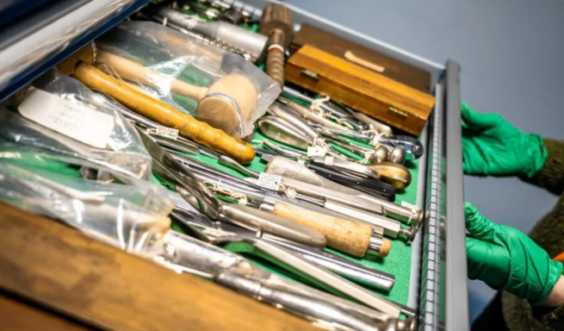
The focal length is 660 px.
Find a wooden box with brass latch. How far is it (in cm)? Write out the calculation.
Location: (359, 88)
Edges: (288, 60), (428, 117)
Size in pixels = sqrt((428 - 288)**2 + (117 - 60)**2) = 151 px
Real size ~ 18.5 cm
Distance from the camera = focal length * real size / size in pixels = 660 * 18.5 / 151 = 80.9 cm
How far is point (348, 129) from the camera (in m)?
0.786
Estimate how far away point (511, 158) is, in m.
0.996
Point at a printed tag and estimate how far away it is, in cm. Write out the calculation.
Location: (68, 117)
Edges: (23, 100), (110, 134)
Size in pixels = sqrt((110 - 23)**2 + (134 - 100)**2) = 93 px
Real size ~ 8.2 cm
Distance from the camera = focal length * real size / size in pixels = 660 * 8.2 / 93 = 58.2 cm
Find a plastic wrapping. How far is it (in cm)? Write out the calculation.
Location: (188, 75)
Edges: (100, 39), (265, 108)
Size in pixels = sqrt((265 - 100)**2 + (108 - 39)**2) = 179 px
Real size ~ 20.0 cm
Distance from the camera = focal length * real size / size in pixels = 660 * 20.0 / 179 = 73.7 cm
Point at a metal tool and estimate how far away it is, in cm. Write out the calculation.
Location: (300, 250)
Edges: (172, 212), (393, 283)
Size in pixels = sqrt((393 - 172)**2 + (283 - 212)**2) = 232 px
Real size ~ 20.2 cm
Distance from the camera = focal length * real size / size in pixels = 660 * 20.2 / 232 = 57.5 cm
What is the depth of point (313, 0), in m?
1.111
